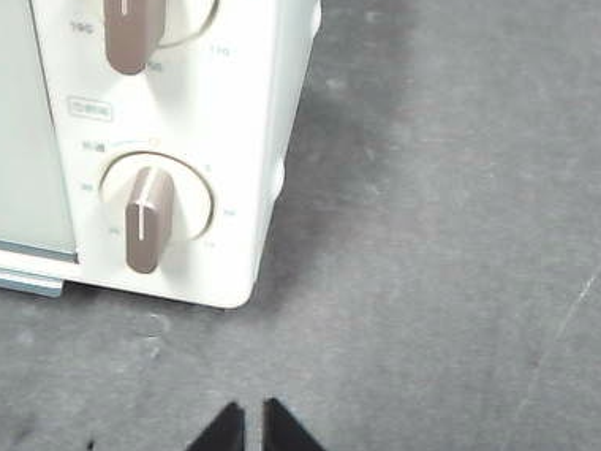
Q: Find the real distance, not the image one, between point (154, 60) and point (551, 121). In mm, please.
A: My estimate is 289 mm.
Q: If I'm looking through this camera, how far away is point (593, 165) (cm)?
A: It's roughly 39 cm from the lens.
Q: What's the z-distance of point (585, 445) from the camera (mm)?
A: 270 mm or so.
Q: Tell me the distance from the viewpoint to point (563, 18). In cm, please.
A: 50 cm or so.
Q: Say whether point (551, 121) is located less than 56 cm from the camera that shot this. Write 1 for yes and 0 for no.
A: 1
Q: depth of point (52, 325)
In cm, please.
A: Looks like 28 cm.
